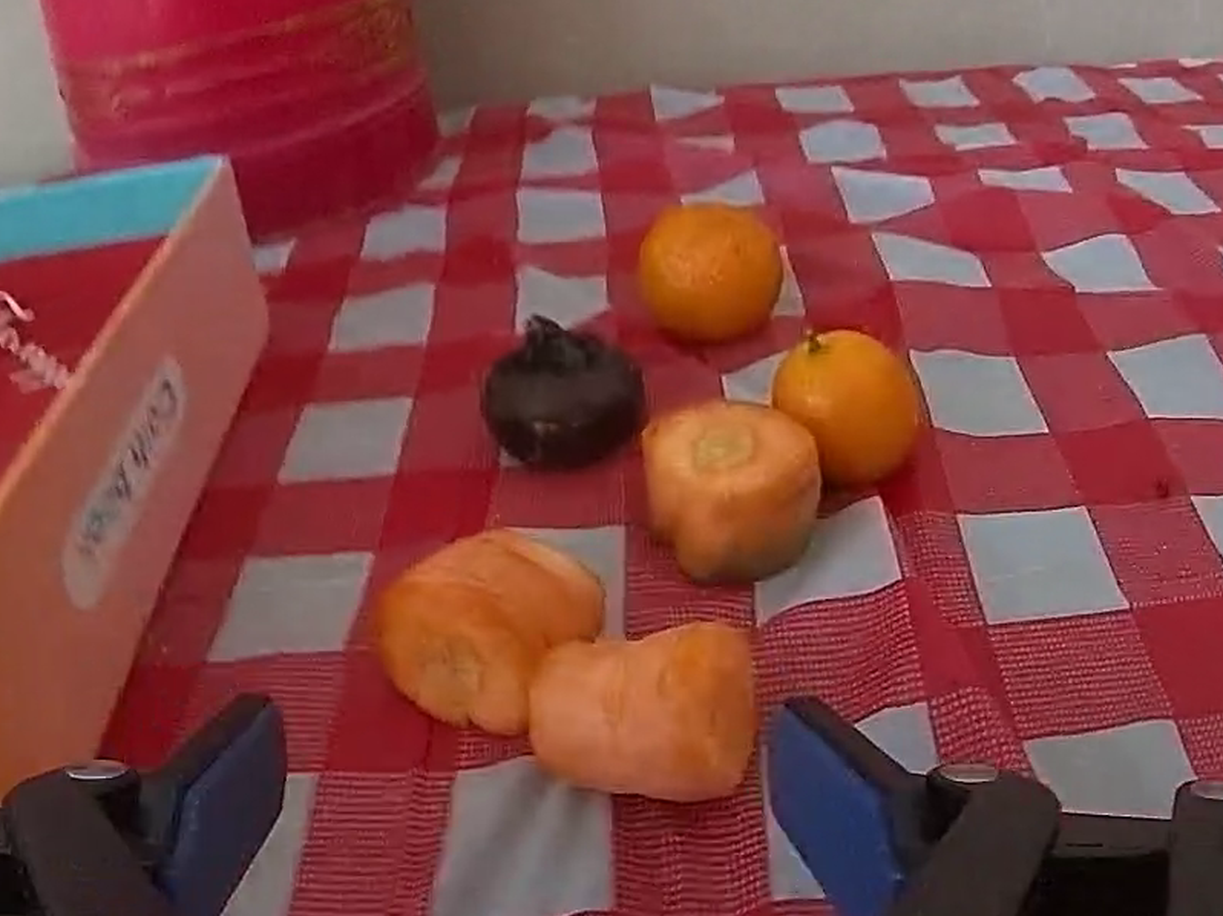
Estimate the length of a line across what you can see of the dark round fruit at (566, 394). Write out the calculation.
Real span ≈ 3.6 cm
Endpoints: (539, 471), (588, 332)
Apparent span = √((588 − 539)² + (471 − 332)²) = 147 px
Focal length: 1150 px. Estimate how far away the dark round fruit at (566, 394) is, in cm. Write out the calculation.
Depth = focal length × real span / apparent span = 1150 × 3.6 / 147 = 28.2 cm
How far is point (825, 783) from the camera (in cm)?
11.3
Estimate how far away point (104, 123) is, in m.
0.402
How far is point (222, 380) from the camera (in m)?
0.301
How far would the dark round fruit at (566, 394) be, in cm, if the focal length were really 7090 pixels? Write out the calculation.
Depth = focal length × real span / apparent span = 7090 × 3.6 / 147 = 173.6 cm
